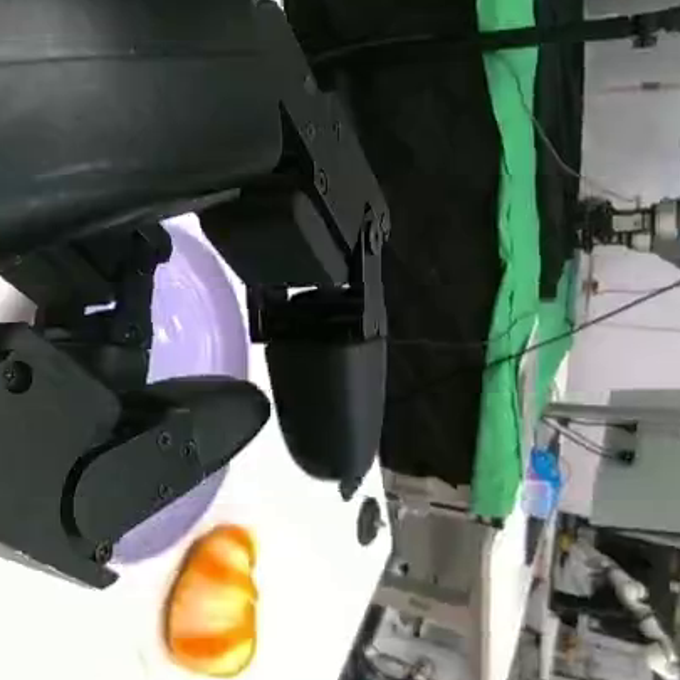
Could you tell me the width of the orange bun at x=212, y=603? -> Maybe 6.1cm.
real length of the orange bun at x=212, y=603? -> 9.5cm end to end.
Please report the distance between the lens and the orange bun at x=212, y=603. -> That's 42.5cm.
